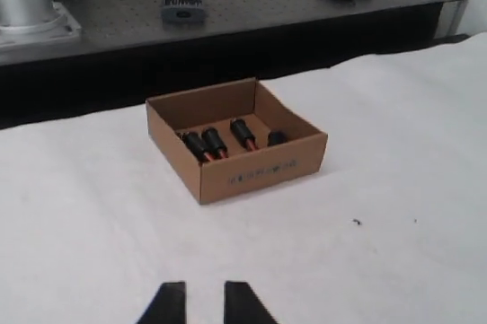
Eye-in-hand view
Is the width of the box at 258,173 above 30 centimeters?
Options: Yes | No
No
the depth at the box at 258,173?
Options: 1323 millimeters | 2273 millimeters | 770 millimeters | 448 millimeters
448 millimeters
